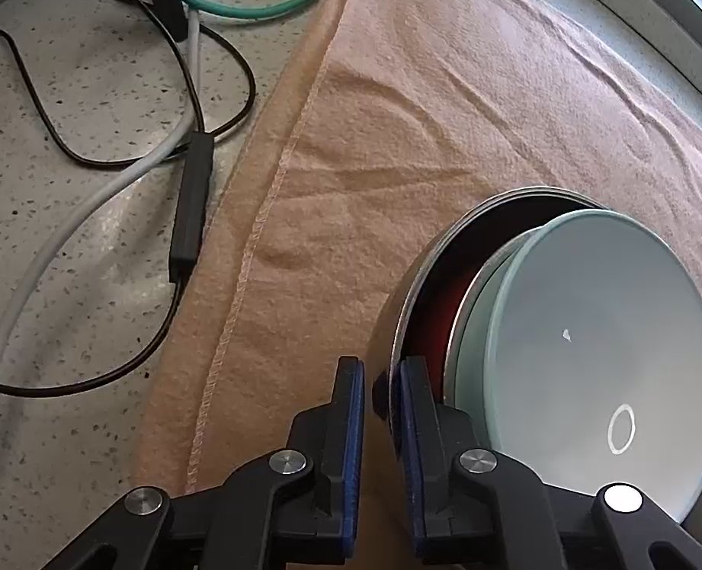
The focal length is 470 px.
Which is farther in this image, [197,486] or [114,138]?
[114,138]

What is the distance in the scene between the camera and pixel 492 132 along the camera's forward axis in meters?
0.237

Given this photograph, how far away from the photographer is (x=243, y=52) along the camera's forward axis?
0.236 m

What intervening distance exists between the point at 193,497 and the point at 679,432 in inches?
5.97

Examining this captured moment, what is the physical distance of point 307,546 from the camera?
69 millimetres

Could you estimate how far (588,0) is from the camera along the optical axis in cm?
40.1

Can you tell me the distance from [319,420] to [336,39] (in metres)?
0.185

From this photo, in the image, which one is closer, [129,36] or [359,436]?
[359,436]

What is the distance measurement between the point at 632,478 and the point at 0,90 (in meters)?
0.330

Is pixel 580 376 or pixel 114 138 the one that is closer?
pixel 580 376

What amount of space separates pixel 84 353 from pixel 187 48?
16.3cm

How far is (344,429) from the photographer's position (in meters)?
0.091

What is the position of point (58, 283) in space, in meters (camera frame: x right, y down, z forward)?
(-0.131, 0.002, 0.180)

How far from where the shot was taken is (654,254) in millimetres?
138

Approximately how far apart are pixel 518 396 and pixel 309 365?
83mm

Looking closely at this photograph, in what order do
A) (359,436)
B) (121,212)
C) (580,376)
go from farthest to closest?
(121,212), (580,376), (359,436)

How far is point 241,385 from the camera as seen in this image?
16.7 centimetres

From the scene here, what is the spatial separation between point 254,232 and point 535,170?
0.160 metres

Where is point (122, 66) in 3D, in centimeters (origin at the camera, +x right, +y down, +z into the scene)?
(-12.5, -11.3, 21.0)

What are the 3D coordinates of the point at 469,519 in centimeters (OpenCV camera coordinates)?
(1.9, 3.9, 6.8)

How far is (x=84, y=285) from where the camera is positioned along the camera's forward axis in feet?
0.605

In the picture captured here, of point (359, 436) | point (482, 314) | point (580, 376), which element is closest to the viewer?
point (359, 436)

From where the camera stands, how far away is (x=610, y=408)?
13.6cm
